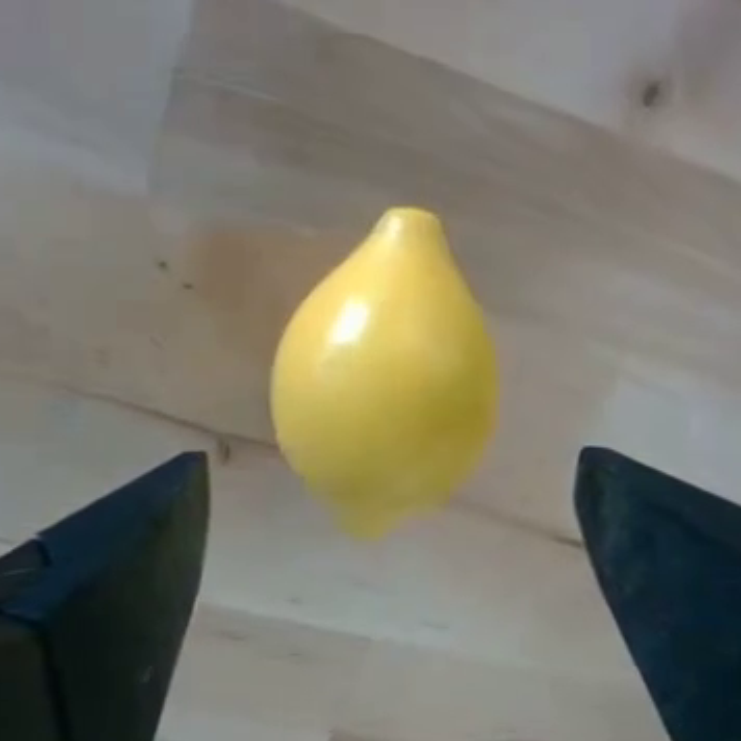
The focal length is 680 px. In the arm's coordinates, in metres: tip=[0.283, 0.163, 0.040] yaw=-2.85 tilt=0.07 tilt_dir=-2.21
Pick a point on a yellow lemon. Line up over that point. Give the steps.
Yellow lemon: at (384, 373)
Going straight down, the gripper lands at: (400, 455)
Error right in the image: about -0.004 m
Error up in the image: about 0.015 m
Image right, in the arm's axes = (cos(yaw), sin(yaw)) = (cos(-2.85), sin(-2.85)) = (-0.958, -0.287)
Image up, in the arm's axes = (-sin(yaw), cos(yaw)) = (0.287, -0.958)
Move = error right * image right + error up * image up = -0.004 * (-0.958, -0.287) + 0.015 * (0.287, -0.958) = (0.008, -0.013) m
Goal = tip + move = (0.283, 0.163) + (0.008, -0.013) = (0.291, 0.150) m
Distance to move = sqrt(0.008^2 + (-0.013)^2) = 0.015 m
Lined up before the move (within 0.02 m)? 0.015 < 0.02, so yes
